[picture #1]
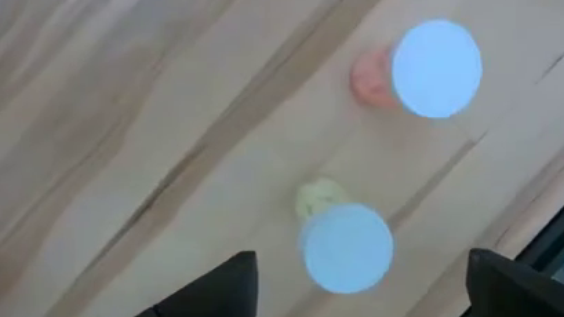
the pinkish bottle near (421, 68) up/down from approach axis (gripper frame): 5 cm up
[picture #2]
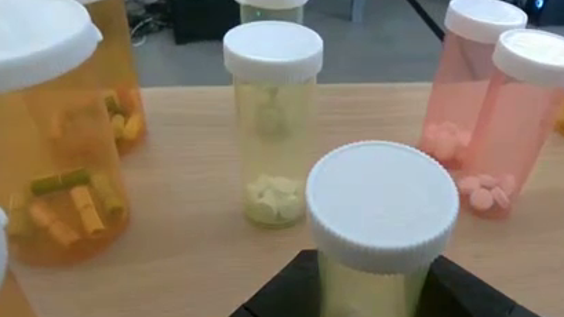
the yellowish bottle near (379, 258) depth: 7 cm
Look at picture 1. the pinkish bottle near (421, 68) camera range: 13 cm
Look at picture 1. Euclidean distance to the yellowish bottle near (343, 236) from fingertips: 4 cm
